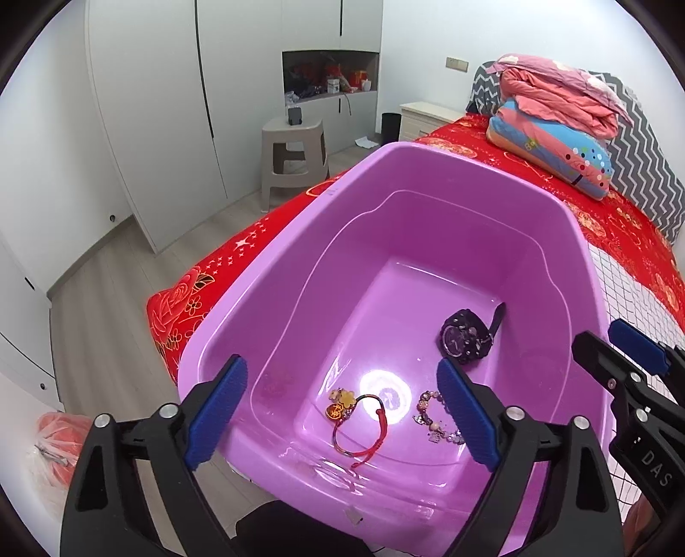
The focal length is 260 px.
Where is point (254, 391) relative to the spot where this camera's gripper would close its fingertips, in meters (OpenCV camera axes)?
(-0.062, 0.040, 0.038)

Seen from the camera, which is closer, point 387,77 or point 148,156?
point 148,156

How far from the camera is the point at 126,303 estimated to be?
0.968 metres

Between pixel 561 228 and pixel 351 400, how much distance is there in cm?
31.3

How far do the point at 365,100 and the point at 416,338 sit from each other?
7.081 feet

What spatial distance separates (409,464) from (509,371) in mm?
155

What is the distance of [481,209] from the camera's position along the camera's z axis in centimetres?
29.7

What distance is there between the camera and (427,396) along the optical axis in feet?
0.889

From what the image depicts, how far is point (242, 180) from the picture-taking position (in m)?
1.379

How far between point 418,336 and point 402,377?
62mm

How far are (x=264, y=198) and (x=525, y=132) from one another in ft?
4.294

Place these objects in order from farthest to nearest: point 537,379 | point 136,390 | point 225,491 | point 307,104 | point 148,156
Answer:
1. point 307,104
2. point 148,156
3. point 136,390
4. point 225,491
5. point 537,379

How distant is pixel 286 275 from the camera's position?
0.573 feet

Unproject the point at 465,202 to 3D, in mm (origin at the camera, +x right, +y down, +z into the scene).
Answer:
(159, -108, 302)

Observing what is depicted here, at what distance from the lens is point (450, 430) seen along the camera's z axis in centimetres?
24.6

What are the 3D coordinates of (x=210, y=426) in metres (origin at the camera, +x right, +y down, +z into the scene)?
(-0.045, 0.047, 0.071)

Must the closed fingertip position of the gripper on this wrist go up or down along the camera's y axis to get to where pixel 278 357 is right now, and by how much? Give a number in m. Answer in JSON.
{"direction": "down", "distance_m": 0.021}

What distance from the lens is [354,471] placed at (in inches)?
8.72

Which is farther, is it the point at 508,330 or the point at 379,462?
the point at 508,330

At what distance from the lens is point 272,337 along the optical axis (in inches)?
7.04

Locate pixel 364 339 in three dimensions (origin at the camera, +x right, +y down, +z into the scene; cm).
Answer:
(2.7, 6.7, 32.3)

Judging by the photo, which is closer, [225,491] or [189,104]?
[225,491]

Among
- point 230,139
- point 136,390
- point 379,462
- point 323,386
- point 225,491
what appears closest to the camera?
point 379,462

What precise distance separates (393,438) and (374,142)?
90.08 inches

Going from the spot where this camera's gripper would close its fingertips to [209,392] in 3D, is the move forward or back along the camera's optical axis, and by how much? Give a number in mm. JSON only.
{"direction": "back", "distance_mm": 51}

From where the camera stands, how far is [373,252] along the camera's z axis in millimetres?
336

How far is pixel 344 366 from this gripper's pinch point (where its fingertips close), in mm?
180
